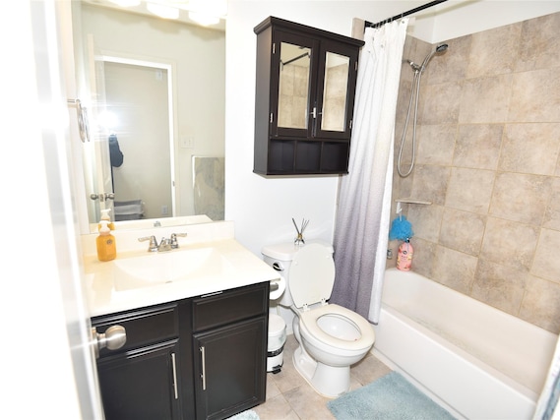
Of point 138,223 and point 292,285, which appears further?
point 292,285

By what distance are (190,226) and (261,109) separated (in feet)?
2.59

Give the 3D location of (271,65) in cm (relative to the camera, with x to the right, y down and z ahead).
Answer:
(-5, -77, 157)

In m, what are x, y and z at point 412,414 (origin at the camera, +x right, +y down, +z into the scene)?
(0.71, 1.11, 1.62)

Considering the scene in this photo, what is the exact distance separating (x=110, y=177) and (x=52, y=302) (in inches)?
53.7

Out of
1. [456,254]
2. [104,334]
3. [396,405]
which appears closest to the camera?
[104,334]

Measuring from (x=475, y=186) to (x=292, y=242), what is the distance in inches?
51.8

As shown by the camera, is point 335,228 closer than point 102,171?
No

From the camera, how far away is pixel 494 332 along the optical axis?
2010mm

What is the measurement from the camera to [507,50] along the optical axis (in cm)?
189

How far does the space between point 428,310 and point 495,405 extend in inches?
35.9

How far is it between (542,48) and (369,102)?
978 mm

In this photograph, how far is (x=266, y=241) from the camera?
1.99m

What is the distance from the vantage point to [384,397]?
5.65 ft

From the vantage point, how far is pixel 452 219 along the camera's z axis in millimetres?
2223

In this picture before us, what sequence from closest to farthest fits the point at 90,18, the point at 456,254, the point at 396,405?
the point at 90,18, the point at 396,405, the point at 456,254

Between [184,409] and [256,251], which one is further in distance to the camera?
[256,251]

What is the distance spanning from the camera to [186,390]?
131cm

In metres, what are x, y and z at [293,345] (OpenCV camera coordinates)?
(0.10, 1.00, 2.16)

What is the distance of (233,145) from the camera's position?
5.73 ft

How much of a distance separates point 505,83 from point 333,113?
1097 mm

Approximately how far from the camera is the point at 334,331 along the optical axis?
6.07ft

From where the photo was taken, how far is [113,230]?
4.89ft
